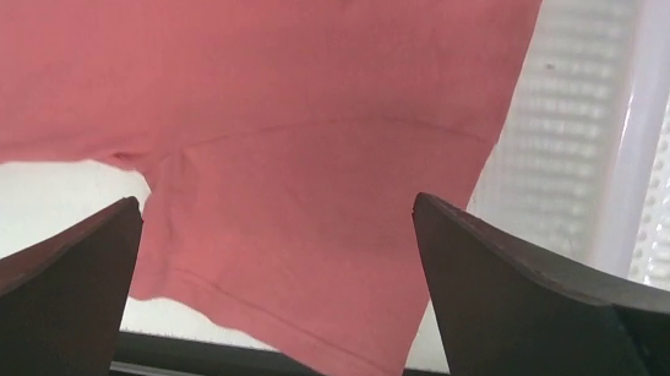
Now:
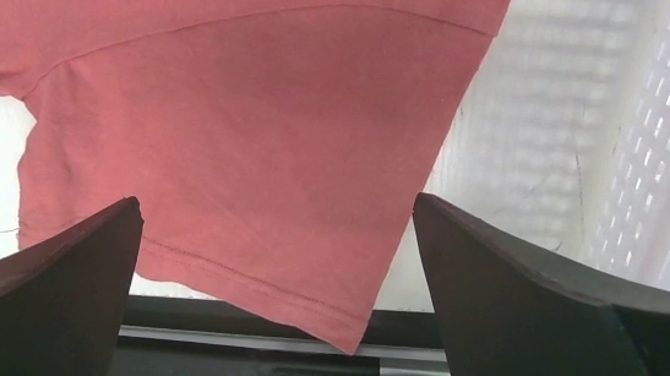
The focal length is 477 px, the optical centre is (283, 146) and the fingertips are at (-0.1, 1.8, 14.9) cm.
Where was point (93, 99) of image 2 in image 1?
[196, 177]
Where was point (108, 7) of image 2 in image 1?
[214, 113]
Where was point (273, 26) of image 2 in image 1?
[332, 131]
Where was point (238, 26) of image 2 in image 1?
[306, 129]
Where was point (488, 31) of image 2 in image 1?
[489, 140]
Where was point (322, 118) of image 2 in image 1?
[366, 200]
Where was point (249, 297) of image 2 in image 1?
[301, 348]
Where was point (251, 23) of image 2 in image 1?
[316, 128]
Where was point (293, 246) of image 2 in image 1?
[339, 305]
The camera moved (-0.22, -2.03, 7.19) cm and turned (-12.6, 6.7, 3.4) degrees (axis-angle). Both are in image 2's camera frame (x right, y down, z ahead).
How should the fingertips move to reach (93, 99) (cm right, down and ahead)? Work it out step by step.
Match in image 1: (196, 177)
Lens distortion: small
Corrected for the turn = (196, 177) rotated by (12.6, -6.7, -3.4) degrees = (134, 78)
Disparity in x = 134 - 93 = 41 px
Pixels from centre = 134 - 283 = -149 px
Depth = (focal length * move right - pixels from centre * move ahead) / disparity = (477 * (-0.22) - (-149) * 7.19) / 41 = (-104.94 - (-1071.31)) / 41 = 966.37 / 41 = 23.6 cm
Right of the camera = (x - centre x) * depth / focal length = (93 - 283) * 23.6 / 477 = -9.4 cm
Down from the camera = (y - centre y) * depth / focal length = (99 - 146) * 23.6 / 477 = -2.3 cm
From the fingertips = (right, down, depth) - fingertips = (-9.4, -2.3, 23.6) - (-0.1, 1.8, 14.9) = (-9.3, -4.1, 8.7) cm
Between the fingers? no
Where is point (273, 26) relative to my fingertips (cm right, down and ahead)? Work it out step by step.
Match in image 1: (332, 131)
Lens distortion: small
Corrected for the turn = (332, 131) rotated by (12.6, -6.7, -3.4) degrees = (272, 22)
Disparity in y = 22 - 26 = -4 px, too small to triangulate
Depth ~ 20.7 cm
Right of the camera = (x - centre x) * depth / focal length = (273 - 283) * 20.7 / 477 = -0.4 cm
Down from the camera = (y - centre y) * depth / focal length = (26 - 146) * 20.7 / 477 = -5.2 cm
From the fingertips = (right, down, depth) - fingertips = (-0.4, -5.2, 20.7) - (-0.1, 1.8, 14.9) = (-0.3, -7.0, 5.8) cm
Between the fingers? no
